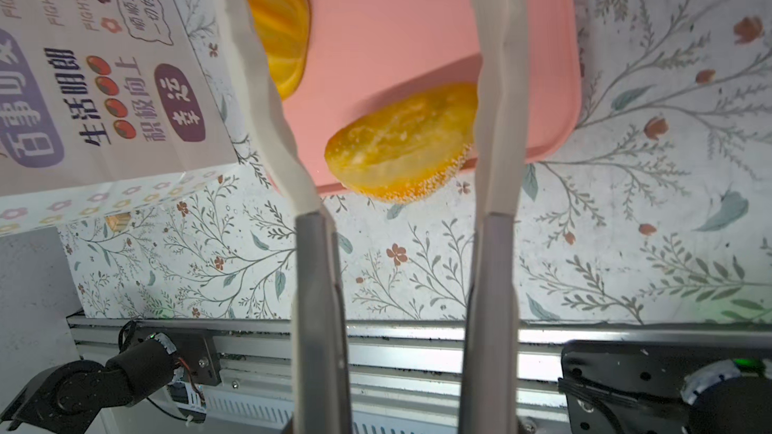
<question>Which direction in the camera image, right or left, would you advise sending the gripper so it ends up farther from the ridged round bun at (280, 27)?</question>
<answer>right</answer>
<question>If someone looked at this image through the back of the sheet, on which side of the ridged round bun at (280, 27) would they see the flat oval bun at (401, 142), right or left?</question>
<answer>left</answer>
